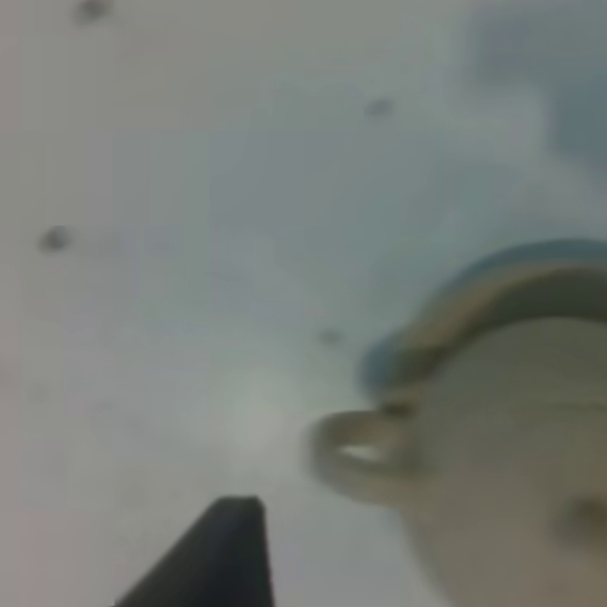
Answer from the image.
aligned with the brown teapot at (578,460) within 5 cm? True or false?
false
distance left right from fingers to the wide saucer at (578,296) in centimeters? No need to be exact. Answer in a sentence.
With respect to the gripper tips, the lateral displacement of the wide saucer at (578,296) is 5 cm right.
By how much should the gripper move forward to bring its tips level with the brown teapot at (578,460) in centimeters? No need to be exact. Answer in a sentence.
The approach-axis offset between the TCP and the brown teapot at (578,460) is 11 cm.
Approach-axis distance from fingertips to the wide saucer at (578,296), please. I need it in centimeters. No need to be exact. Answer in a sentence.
Looking down the gripper's axis, the fingertips are behind the wide saucer at (578,296) by 14 cm.
